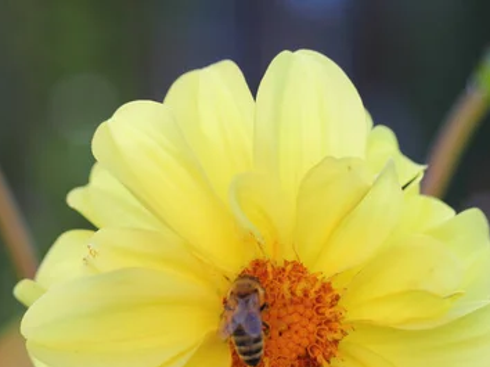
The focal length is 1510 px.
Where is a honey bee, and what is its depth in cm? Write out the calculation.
Position in the image: (245, 319)
Edge pixels: (244, 276), (249, 366)
Span in the image = √((249 − 244)² + (366 − 276)²) = 90 px
True span ≈ 1.2 cm
Depth = focal length × true span / span in the image = 1510 × 1.2 / 90 = 20.1 cm
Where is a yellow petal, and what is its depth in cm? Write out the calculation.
Position in the image: (119, 321)
Edge pixels: (24, 335), (220, 309)
Span in the image = √((220 − 24)² + (335 − 309)²) = 198 px
True span ≈ 2.6 cm
Depth = focal length × true span / span in the image = 1510 × 2.6 / 198 = 19.8 cm
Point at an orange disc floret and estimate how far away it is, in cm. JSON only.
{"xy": [294, 324], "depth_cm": 21.8}
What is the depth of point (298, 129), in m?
0.21
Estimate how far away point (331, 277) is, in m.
0.21
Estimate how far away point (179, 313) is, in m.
0.21
